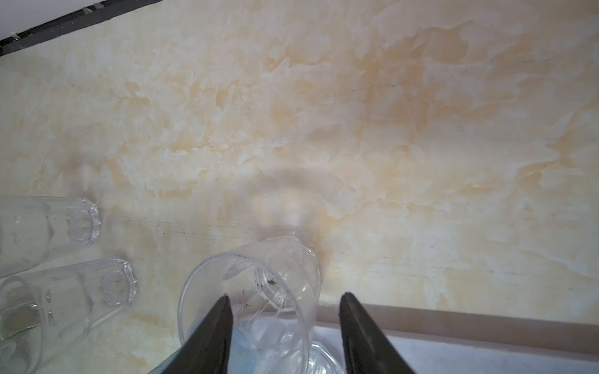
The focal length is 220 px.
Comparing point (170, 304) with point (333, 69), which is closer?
point (333, 69)

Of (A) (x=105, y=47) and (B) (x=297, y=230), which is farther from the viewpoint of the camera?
(A) (x=105, y=47)

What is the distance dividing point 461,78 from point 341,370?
23.9cm

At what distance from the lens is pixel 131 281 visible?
10.28 inches

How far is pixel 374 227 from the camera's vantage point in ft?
0.62

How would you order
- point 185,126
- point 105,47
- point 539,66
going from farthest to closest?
point 105,47, point 185,126, point 539,66

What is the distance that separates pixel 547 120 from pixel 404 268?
13.5 cm

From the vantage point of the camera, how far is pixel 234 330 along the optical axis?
17.0cm

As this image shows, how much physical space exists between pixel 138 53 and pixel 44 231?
0.725 ft

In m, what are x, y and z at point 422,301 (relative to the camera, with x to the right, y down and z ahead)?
(0.095, 0.083, 0.181)

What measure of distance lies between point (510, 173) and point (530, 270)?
0.06m

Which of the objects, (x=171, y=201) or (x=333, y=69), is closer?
(x=333, y=69)

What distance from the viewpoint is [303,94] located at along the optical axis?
8.01 inches

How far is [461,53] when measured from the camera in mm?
171

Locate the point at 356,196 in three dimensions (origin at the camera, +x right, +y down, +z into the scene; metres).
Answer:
(0.048, 0.008, 0.192)

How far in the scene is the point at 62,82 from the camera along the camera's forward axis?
0.981ft

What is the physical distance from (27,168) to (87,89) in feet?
0.59

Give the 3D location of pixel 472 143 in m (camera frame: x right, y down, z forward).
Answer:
(0.127, -0.030, 0.171)

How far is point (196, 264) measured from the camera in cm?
23.8

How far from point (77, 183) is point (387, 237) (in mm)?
402

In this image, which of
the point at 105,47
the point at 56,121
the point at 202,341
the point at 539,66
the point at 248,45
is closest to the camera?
the point at 202,341

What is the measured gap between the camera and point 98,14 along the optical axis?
0.29 metres

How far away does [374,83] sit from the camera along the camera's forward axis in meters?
0.19
